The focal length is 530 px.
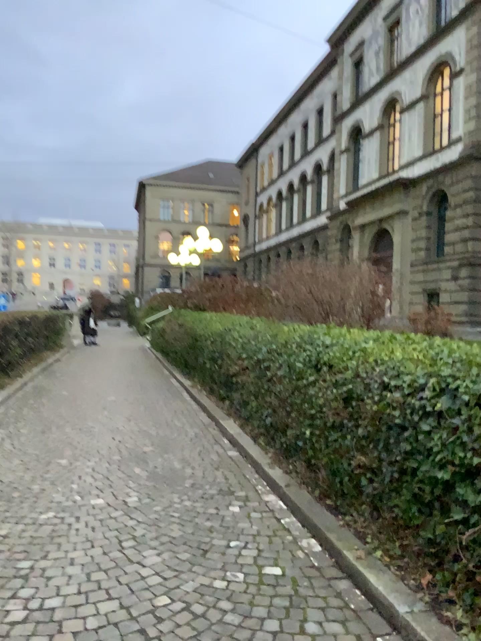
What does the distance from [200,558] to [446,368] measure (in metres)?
1.79

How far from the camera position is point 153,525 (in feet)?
11.4

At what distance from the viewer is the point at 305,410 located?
177 inches

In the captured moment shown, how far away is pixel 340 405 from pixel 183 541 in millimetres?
1474

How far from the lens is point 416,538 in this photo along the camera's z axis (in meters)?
2.88

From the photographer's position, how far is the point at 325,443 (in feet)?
13.4

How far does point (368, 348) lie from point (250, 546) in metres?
1.69

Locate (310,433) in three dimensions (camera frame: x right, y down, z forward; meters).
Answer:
(0.59, 0.99, 4.39)

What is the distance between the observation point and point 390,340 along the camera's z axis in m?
4.13

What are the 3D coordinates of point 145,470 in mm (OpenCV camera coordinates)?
(-823, 1375, 4633)

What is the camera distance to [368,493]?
338 cm

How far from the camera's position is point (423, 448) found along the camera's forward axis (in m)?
2.90

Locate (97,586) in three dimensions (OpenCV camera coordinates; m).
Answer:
(-0.73, 1.41, 2.75)

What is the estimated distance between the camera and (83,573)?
287 centimetres

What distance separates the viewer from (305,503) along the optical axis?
3.76m

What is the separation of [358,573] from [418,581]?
1.08 ft
